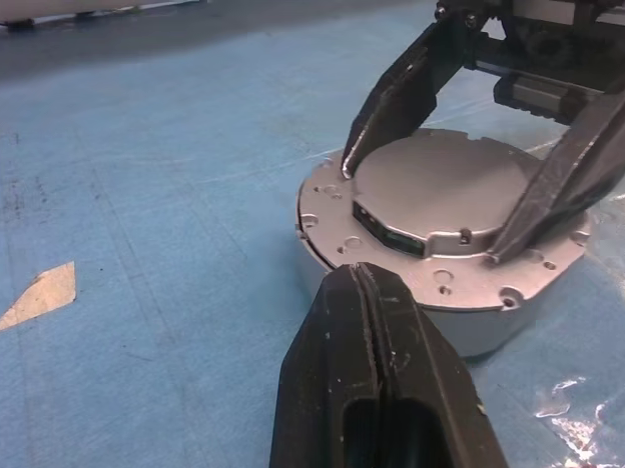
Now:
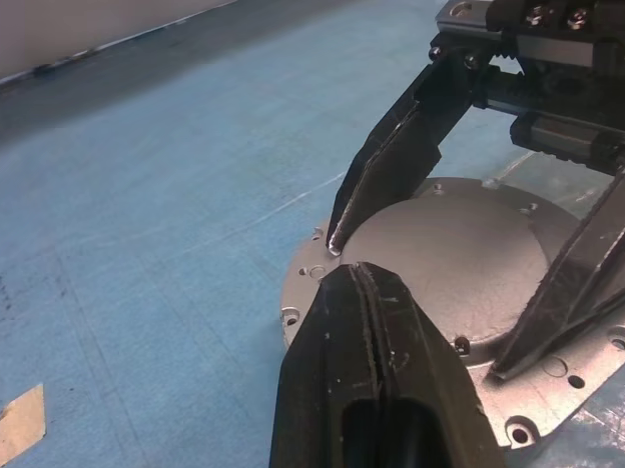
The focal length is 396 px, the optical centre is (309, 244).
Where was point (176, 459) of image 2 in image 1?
[194, 330]
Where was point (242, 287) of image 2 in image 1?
[265, 213]
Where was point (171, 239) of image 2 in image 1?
[201, 169]
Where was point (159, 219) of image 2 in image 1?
[191, 152]
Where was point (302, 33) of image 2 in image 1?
[339, 24]
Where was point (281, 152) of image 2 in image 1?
[310, 116]
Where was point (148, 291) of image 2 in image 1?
[177, 205]
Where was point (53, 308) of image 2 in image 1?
[86, 207]
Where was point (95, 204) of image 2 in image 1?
[131, 132]
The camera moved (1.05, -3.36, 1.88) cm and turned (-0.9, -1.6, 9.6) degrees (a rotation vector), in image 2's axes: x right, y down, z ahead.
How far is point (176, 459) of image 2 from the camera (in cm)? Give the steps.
Same point in image 1: (194, 330)
Lens distortion: small
Without the rotation = (194, 330) rotated by (0.9, 1.6, -9.6) degrees = (221, 340)
Parallax in y = 340 - 459 = -119 px
Pixels from centre = 340 - 244 = 96 px
Depth = (focal length × move down - pixels from centre × move ahead) / parallax = (396 × (-3.36) - 96 × 1.88) / (-119) = (-1330.56 - 180.48) / (-119) = -1511.04 / (-119) = 12.7 cm
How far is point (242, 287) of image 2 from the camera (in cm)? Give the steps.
Same point in image 1: (265, 213)
Lens distortion: small
Without the rotation = (265, 213) rotated by (0.9, 1.6, -9.6) degrees = (271, 214)
Parallax in y = 214 - 287 = -73 px
Pixels from centre = 214 - 244 = -30 px
Depth = (focal length × move down - pixels from centre × move ahead) / parallax = (396 × (-3.36) - (-30) × 1.88) / (-73) = (-1330.56 - (-56.4)) / (-73) = -1274.16 / (-73) = 17.5 cm
